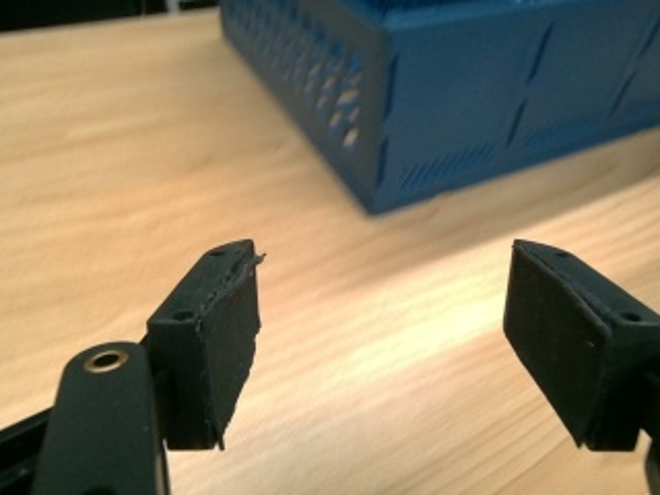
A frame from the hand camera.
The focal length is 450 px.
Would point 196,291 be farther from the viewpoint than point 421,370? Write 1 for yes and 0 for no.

0

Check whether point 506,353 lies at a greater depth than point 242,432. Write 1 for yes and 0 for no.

1

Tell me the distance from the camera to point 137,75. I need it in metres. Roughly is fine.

0.32 m.

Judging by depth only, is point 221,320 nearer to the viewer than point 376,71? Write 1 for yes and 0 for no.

1

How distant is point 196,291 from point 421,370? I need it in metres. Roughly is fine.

0.12 m.

